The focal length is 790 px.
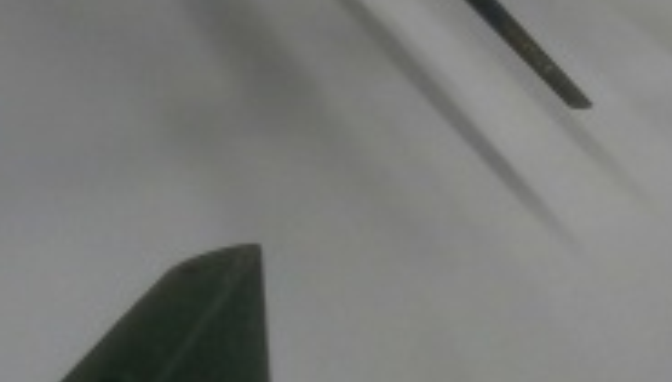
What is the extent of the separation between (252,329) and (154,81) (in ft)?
0.62

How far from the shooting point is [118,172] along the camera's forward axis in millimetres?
243

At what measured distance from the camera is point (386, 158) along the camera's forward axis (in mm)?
242

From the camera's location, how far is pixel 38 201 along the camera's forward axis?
23.7cm

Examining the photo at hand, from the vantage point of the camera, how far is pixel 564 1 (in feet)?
0.98

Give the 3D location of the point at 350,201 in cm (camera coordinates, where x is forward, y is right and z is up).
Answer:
(23.0, 0.5, -0.3)

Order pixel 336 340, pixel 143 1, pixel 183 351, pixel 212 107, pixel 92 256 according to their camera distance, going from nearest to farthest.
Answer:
1. pixel 183 351
2. pixel 336 340
3. pixel 92 256
4. pixel 212 107
5. pixel 143 1

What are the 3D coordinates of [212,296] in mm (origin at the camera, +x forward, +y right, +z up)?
(87, -13, -11)

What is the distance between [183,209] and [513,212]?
9.4 centimetres

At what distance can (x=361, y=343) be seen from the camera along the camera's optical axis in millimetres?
196

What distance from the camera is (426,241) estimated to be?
0.712ft

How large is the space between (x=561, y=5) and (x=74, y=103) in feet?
0.58

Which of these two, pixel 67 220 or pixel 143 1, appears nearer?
pixel 67 220

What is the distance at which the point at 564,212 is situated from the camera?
0.728ft

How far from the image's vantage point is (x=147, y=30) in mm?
294

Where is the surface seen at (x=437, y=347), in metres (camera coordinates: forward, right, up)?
(0.193, 0.026, -0.039)

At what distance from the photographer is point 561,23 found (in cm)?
28.8

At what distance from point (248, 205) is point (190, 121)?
0.139ft

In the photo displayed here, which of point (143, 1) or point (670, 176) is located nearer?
point (670, 176)

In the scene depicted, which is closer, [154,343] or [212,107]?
[154,343]

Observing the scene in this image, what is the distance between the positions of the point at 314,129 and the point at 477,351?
9.5 centimetres

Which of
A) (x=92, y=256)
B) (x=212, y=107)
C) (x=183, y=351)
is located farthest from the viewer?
(x=212, y=107)

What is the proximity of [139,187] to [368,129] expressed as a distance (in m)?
0.07
